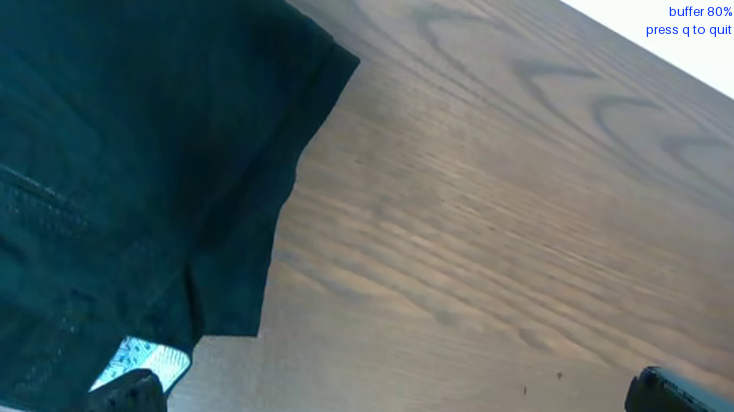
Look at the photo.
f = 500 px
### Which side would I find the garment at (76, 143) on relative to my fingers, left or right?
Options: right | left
left

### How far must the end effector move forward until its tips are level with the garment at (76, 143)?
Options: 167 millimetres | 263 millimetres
167 millimetres

